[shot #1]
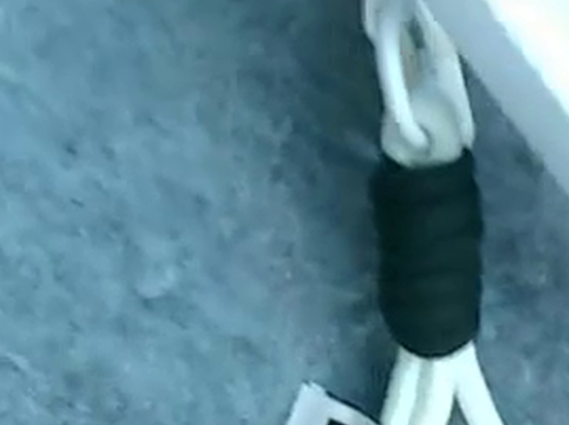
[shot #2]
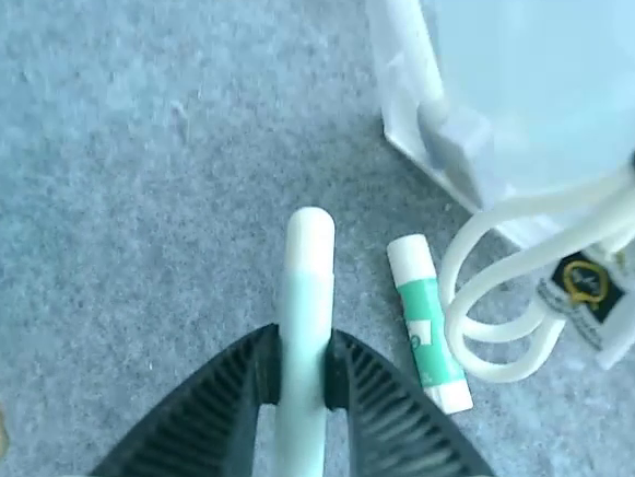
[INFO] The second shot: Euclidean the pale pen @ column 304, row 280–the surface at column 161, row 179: 0.157 metres
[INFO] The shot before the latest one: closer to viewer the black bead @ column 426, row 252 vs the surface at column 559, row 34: the surface at column 559, row 34
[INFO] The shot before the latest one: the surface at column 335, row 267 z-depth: 0.169 metres
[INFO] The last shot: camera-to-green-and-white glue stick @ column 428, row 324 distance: 0.223 metres
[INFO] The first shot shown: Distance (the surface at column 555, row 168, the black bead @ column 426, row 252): 0.026 metres
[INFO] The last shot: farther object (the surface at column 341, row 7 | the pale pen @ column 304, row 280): the surface at column 341, row 7
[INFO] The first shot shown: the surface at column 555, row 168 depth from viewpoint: 0.155 metres
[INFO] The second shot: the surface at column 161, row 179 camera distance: 0.245 metres
